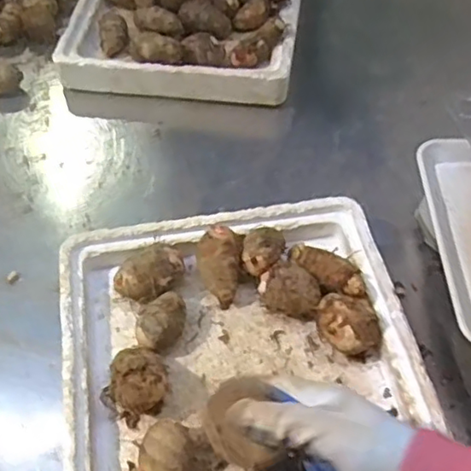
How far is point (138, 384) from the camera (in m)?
0.480
